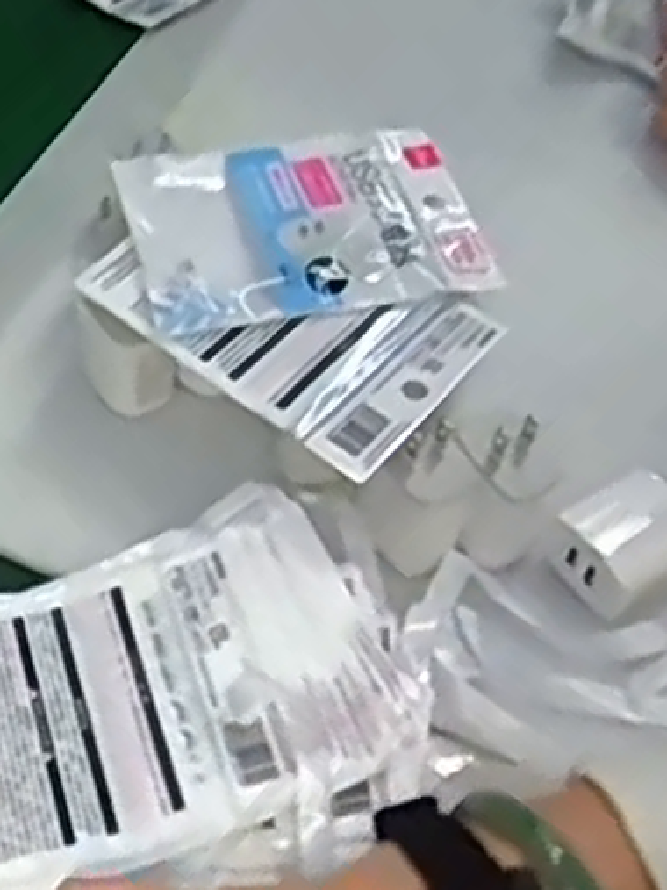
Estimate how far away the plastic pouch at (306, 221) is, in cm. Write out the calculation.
Opposite edges: (135, 251), (465, 200)
Real size ≈ 13.6 cm
Apparent size = sqrt((465 - 135)^2 + (251 - 200)^2) = 334 px
Focal length ≈ 1330 px
Distance = focal length * real size / apparent size = 1330 * 13.6 / 334 = 54.2 cm
